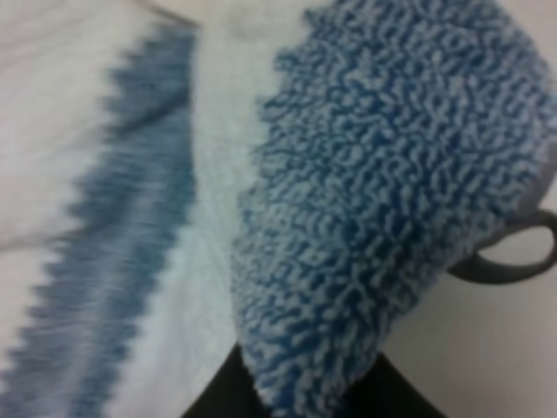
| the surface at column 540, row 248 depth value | 10.6 inches |
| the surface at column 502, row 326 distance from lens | 10.8 inches |
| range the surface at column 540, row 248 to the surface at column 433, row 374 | 3.3 inches |
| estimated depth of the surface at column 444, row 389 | 10.9 inches |
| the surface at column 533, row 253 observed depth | 10.6 inches |
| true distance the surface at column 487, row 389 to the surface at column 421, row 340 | 2.0 inches |
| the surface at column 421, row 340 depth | 10.5 inches |
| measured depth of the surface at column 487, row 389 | 11.1 inches |
